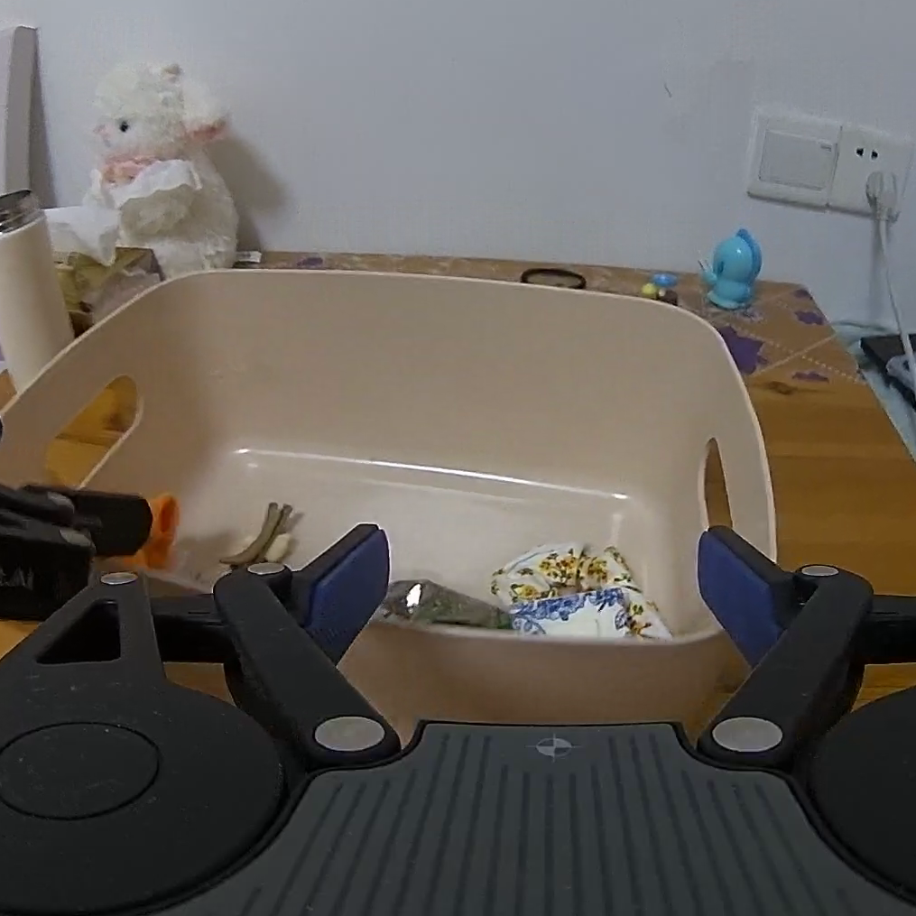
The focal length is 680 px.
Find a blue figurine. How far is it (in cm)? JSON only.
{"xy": [732, 272], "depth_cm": 58.3}
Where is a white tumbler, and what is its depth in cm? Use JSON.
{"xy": [20, 286], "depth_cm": 36.9}
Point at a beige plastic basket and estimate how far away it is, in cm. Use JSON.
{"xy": [413, 309], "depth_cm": 33.6}
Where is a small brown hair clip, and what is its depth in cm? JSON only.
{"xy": [268, 534], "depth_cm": 32.0}
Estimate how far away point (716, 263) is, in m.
0.592
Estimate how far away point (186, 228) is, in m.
0.539
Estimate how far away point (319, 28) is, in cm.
54.6
